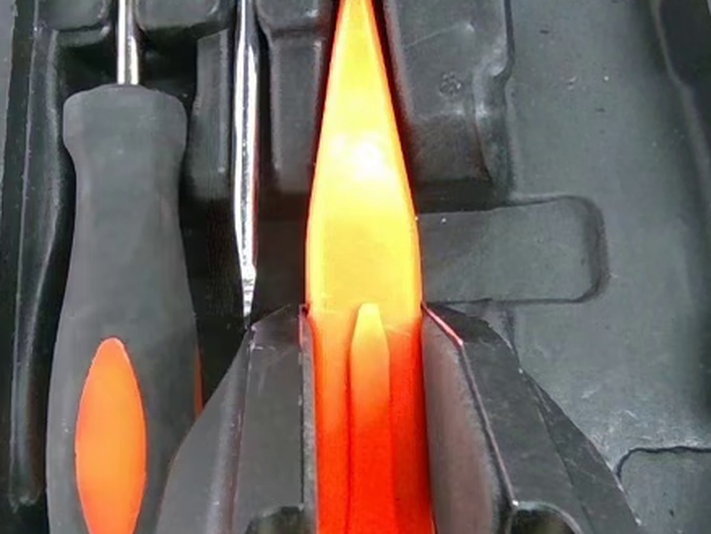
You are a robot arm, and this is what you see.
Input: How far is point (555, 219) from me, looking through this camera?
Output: Depth: 0.117 m.
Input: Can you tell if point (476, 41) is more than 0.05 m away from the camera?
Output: yes
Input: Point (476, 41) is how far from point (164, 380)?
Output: Close to 0.075 m.
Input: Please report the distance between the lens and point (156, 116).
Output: Around 0.109 m.
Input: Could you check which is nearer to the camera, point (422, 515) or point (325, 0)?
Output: I'd say point (422, 515).
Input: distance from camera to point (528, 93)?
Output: Depth: 0.122 m.
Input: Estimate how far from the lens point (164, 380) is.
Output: About 0.098 m.
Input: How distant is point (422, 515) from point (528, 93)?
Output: They're about 0.078 m apart.
